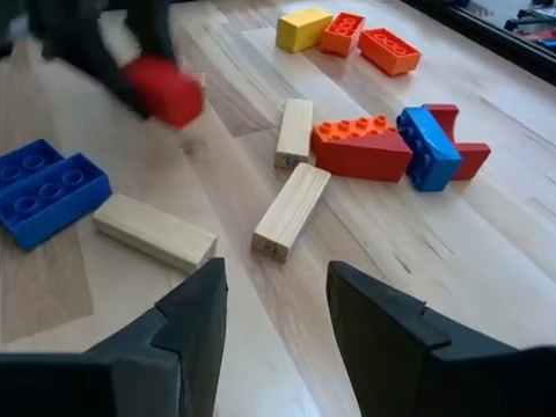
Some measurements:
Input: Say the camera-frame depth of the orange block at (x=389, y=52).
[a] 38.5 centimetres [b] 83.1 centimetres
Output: a
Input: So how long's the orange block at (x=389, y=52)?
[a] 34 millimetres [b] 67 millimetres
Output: b
